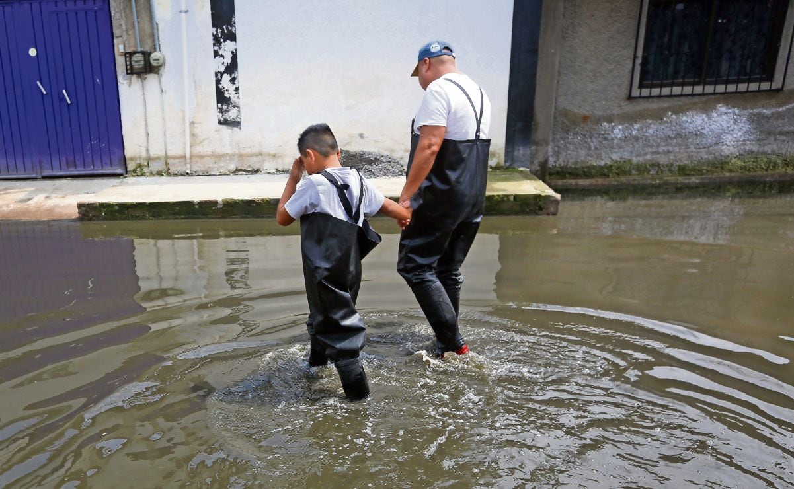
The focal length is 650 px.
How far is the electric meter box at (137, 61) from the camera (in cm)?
769.9
